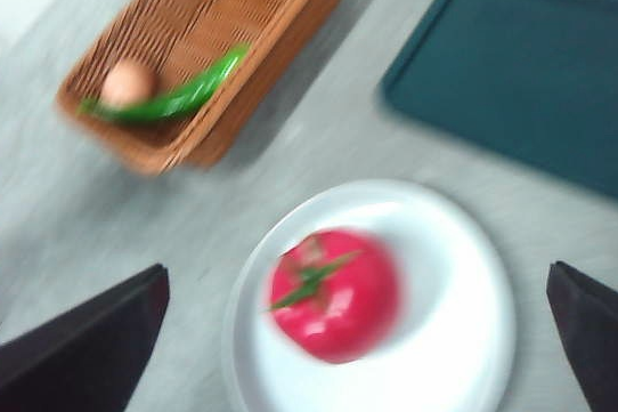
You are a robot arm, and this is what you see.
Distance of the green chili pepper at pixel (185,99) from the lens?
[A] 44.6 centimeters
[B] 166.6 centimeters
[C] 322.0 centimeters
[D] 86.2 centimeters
A
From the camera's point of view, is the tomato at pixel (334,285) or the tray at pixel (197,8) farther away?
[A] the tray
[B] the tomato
A
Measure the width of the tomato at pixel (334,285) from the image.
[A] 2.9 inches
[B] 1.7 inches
A
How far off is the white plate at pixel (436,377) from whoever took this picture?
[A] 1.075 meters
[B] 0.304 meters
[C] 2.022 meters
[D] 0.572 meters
B
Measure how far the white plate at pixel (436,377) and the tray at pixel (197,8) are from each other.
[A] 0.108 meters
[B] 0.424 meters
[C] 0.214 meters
B
